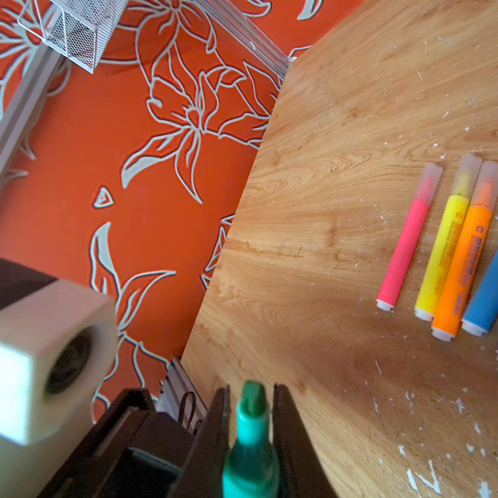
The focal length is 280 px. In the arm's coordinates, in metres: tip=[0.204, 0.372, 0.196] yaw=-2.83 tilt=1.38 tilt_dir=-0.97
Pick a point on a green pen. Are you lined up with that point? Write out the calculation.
Green pen: pixel (251, 449)
Where the gripper would land if lowered straight down: (249, 400)
Offset right in the image ≈ 0.020 m
Offset up in the image ≈ -0.016 m
Image right, in the arm's axes = (cos(yaw), sin(yaw)) = (cos(-2.83), sin(-2.83)) = (-0.952, -0.307)
Image up, in the arm's axes = (-sin(yaw), cos(yaw)) = (0.307, -0.952)
Move = offset right × image right + offset up × image up = 0.020 × (-0.952, -0.307) + (-0.016) × (0.307, -0.952) = (-0.024, 0.009) m
Goal = tip + move = (0.204, 0.372) + (-0.024, 0.009) = (0.180, 0.381) m
Distance to move = √((-0.024)² + 0.009²) = 0.026 m
Lined up (within 0.02 m)? 0.026 ≥ 0.02, so no
